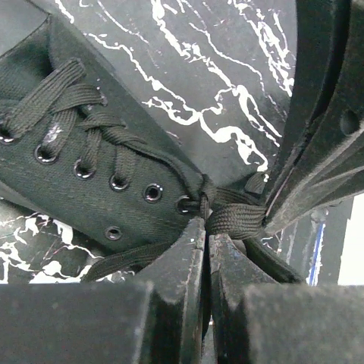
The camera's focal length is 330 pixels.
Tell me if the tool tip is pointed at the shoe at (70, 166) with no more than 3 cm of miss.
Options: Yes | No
No

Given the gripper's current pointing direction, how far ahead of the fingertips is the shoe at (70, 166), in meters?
0.014 m

